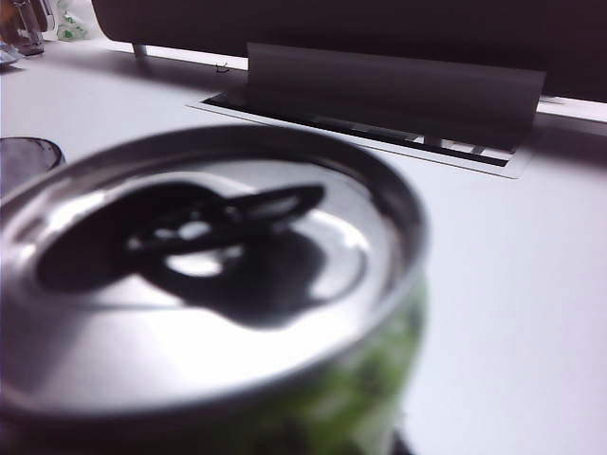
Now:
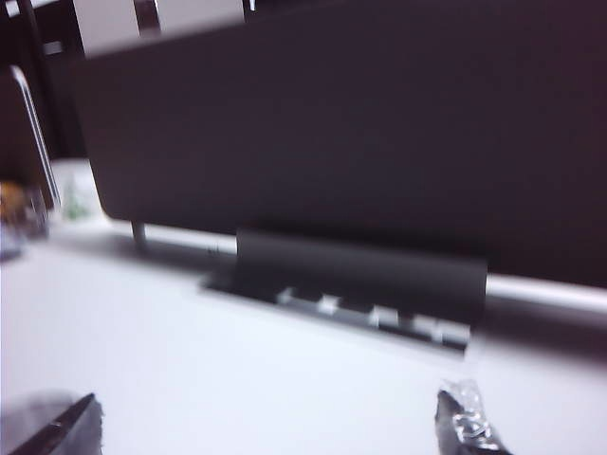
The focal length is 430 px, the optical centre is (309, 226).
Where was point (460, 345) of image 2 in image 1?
[502, 159]
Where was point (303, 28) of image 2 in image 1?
out of view
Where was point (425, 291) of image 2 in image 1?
[465, 107]
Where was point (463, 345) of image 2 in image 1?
[505, 159]
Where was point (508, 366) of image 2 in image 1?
[556, 179]
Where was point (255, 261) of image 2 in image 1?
[268, 77]
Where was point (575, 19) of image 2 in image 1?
out of view
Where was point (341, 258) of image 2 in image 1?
[371, 69]
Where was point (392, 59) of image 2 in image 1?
out of view
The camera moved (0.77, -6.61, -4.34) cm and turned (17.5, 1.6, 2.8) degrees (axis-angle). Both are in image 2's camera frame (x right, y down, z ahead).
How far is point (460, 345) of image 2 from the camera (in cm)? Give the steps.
Match in image 1: (502, 159)
Lens distortion: small
Corrected for the turn = (502, 159) rotated by (-17.5, -1.6, -2.8) degrees = (487, 282)
Parallax in y = 282 - 345 = -63 px
Pixels from centre = 282 - 226 = 56 px
Depth = (focal length * move down - pixels from centre * move ahead) / parallax = (430 * (-6.61) - 56 * (-4.34)) / (-63) = (-2842.3 - (-243.04)) / (-63) = -2599.26 / (-63) = 41.3 cm
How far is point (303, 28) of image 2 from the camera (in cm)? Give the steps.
Match in image 1: out of view, so can't triangulate
Estimated depth ~ 51.5 cm
